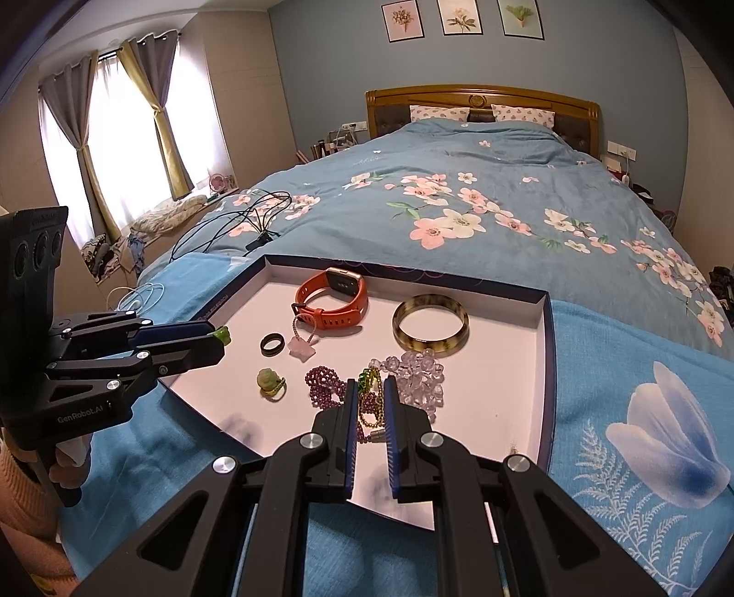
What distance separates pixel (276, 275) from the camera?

Somewhere near 31.7 centimetres.

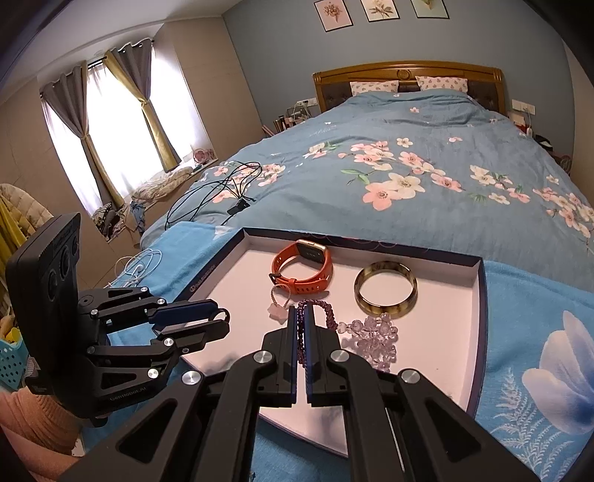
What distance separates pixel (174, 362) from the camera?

Somewhere near 12.3 centimetres.

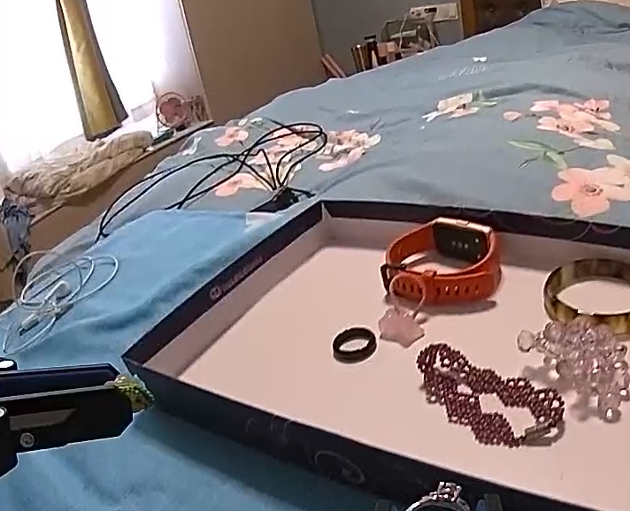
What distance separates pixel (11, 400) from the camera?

Somewhere near 16.0 centimetres.

